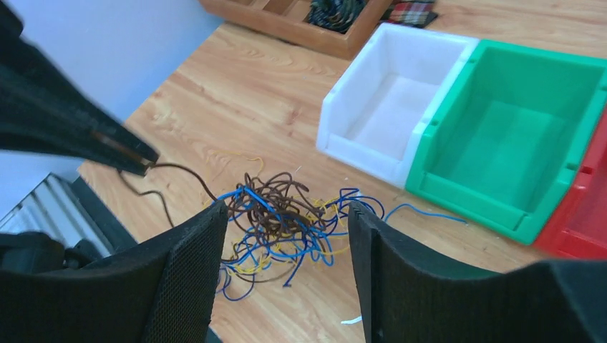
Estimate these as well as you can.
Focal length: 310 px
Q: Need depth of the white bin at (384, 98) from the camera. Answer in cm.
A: ~43.4 centimetres
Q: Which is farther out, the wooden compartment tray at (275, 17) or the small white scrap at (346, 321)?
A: The wooden compartment tray
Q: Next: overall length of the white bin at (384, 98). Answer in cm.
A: ~18.6 centimetres
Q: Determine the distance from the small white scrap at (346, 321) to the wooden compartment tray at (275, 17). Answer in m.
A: ~0.462 metres
